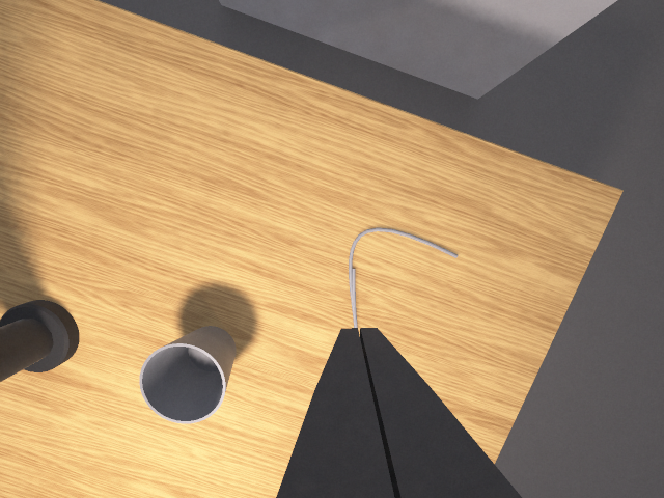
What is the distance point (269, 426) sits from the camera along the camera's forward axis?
0.442 m

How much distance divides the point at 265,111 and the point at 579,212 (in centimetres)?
39.3

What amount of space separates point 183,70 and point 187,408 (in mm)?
384

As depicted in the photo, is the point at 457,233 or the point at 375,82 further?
the point at 375,82

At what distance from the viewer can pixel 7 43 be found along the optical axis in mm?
374

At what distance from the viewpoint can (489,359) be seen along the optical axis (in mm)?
424

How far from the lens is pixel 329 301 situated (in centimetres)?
41.5

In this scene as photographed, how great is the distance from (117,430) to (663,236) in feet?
5.284

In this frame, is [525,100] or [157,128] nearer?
[157,128]

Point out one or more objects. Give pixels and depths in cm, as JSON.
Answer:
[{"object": "cup", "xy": [189, 376], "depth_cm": 40.8}]

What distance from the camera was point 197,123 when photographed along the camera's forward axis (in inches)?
15.15

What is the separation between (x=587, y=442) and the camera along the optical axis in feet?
4.091

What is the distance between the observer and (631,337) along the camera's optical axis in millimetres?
1184

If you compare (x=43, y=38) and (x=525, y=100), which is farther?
(x=525, y=100)

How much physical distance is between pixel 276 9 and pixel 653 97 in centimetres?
122.1

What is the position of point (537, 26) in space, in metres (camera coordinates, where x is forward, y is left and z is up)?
(0.658, -0.413, 0.446)

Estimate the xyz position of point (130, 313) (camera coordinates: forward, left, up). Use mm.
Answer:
(420, 258, -83)

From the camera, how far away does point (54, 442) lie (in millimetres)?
449
